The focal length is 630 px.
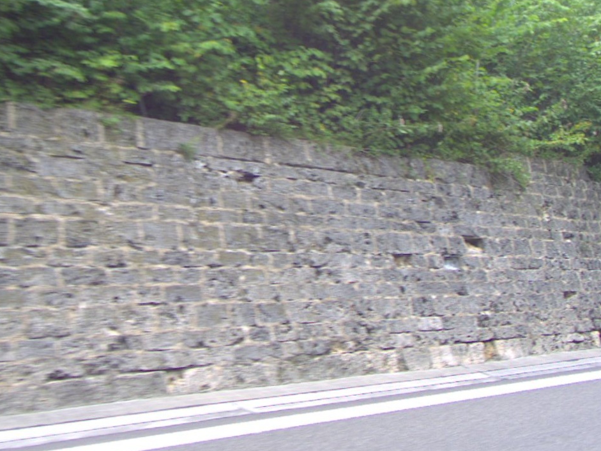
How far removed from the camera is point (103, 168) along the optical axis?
20.6ft

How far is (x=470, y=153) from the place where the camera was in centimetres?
1065

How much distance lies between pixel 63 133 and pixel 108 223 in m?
0.98

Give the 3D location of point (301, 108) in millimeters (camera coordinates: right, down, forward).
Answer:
(-15, -1498, 8583)

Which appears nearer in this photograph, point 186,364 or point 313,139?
point 186,364

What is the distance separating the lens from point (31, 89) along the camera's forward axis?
245 inches

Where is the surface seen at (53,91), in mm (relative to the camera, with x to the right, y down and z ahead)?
(-2605, -1373, 6402)

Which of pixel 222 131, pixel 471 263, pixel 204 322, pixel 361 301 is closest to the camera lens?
pixel 204 322

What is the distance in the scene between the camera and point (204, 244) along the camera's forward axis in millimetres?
6803

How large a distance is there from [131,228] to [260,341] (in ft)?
6.32

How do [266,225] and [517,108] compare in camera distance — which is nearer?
[266,225]

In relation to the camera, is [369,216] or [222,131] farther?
[369,216]

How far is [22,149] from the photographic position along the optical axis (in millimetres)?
5737

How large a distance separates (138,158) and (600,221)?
957cm

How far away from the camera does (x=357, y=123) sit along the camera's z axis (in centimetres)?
906

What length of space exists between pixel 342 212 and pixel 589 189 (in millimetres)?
6674

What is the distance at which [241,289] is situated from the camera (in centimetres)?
699

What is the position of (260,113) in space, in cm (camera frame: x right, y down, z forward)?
(-49, -128, 759)

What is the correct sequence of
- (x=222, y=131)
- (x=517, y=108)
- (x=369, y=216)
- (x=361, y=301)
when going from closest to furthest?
(x=222, y=131)
(x=361, y=301)
(x=369, y=216)
(x=517, y=108)

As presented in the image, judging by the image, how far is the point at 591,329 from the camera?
1153cm

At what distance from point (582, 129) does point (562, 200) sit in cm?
213

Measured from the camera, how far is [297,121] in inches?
344

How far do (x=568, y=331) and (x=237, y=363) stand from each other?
6658 mm
